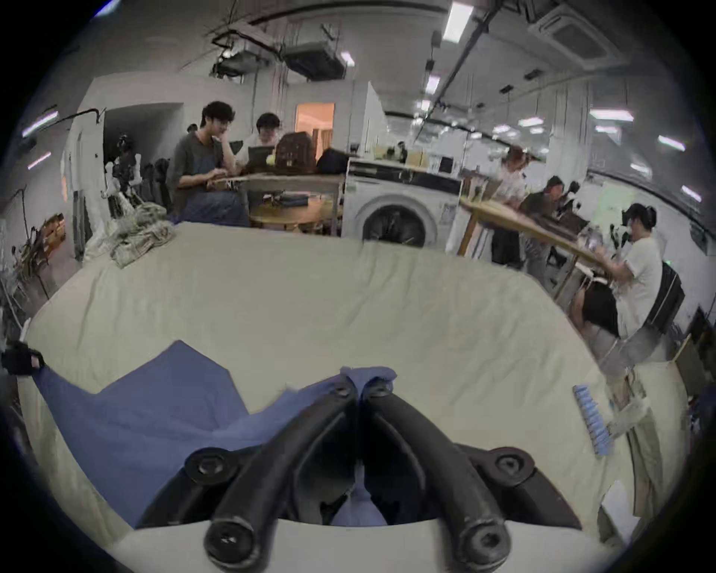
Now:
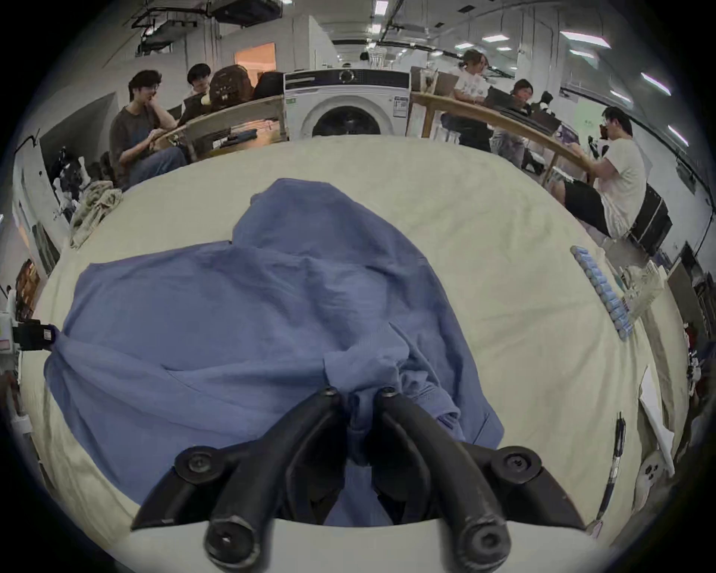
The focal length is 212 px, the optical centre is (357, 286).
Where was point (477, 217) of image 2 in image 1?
[505, 373]
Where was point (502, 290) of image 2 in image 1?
[509, 440]
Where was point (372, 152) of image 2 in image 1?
[427, 282]
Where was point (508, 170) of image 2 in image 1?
[537, 298]
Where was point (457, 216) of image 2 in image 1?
[490, 373]
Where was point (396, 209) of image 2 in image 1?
[447, 367]
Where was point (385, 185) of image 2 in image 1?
[440, 337]
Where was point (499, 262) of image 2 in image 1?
[513, 417]
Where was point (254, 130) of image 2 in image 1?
[306, 196]
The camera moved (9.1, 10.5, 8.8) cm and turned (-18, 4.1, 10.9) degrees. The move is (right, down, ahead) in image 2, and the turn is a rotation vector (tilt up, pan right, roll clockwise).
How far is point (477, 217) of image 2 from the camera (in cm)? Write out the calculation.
In image 1: (505, 373)
Lens distortion: too large to triangulate
Depth by eye ≈ 27.0 cm
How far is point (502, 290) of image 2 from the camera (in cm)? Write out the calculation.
In image 1: (509, 440)
Lens distortion: too large to triangulate
Depth by eye ≈ 18.9 cm
